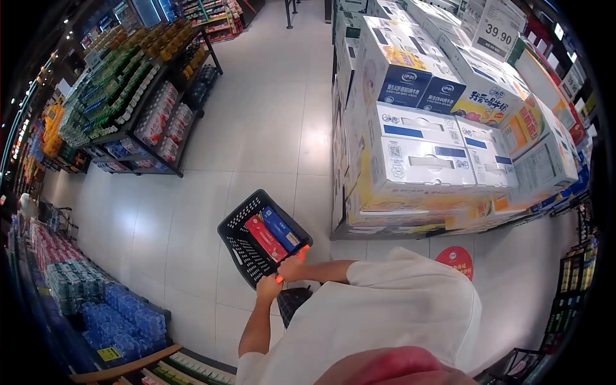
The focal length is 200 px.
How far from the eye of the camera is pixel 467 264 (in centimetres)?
124.8

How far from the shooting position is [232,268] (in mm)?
1493

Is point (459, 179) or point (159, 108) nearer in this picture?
point (459, 179)

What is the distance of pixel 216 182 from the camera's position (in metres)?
1.696

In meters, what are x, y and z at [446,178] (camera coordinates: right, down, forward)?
(0.277, -0.005, 0.310)

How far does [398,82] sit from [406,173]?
181 mm

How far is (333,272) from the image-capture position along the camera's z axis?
1.678ft

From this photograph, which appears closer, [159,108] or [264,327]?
[264,327]

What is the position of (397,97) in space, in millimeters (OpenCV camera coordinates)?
(202, -179, 362)

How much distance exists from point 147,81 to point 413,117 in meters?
1.892

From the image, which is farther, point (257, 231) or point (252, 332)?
point (257, 231)

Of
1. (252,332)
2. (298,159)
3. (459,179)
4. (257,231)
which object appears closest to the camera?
(459,179)

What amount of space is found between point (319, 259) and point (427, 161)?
46.48 inches

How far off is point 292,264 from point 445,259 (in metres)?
1.585

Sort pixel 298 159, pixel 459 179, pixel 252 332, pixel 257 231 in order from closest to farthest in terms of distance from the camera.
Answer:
pixel 459 179, pixel 252 332, pixel 257 231, pixel 298 159

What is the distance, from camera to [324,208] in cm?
160.4

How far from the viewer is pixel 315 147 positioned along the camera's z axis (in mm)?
1842

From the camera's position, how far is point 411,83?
1.039 ft

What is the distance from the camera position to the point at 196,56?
1735 mm

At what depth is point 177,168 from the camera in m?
1.731

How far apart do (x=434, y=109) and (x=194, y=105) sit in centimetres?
224.2

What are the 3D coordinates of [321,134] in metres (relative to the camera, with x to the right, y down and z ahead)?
(0.182, -0.446, 1.850)

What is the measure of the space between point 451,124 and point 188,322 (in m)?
2.093
